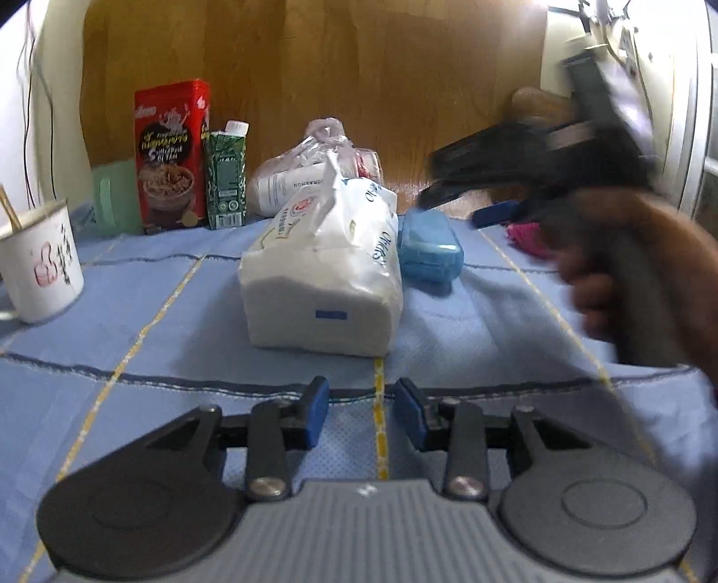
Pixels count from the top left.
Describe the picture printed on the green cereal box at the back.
The box is red; it shows a bowl of cereal.
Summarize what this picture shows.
A gripper with two blue-tipped jaws faces a white plastic-wrapped package on a blue-covered surface, with assorted packaged goods behind it and a blurry hand holding a black device on the right.
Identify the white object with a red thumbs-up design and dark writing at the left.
It is a mug with something like a stick or handle poking out of it.
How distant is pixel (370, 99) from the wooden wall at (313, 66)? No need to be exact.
About 10 centimeters
